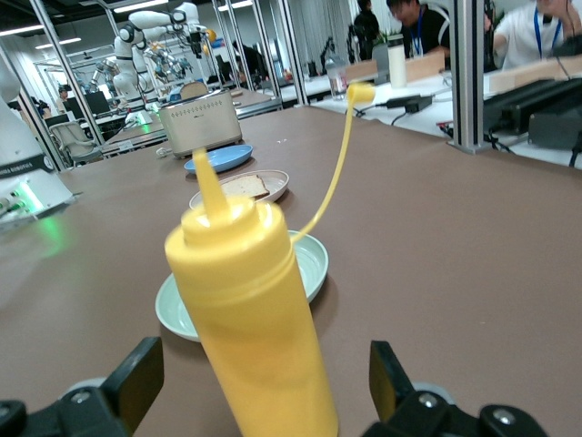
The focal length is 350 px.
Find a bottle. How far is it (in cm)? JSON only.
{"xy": [231, 255], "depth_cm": 14.7}
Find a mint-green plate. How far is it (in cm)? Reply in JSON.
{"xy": [310, 250], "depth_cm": 43.2}
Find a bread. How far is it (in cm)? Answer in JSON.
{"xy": [249, 186], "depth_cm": 71.0}
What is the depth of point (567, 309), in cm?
28.7
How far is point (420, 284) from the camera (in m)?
0.357
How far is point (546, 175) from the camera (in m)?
0.507
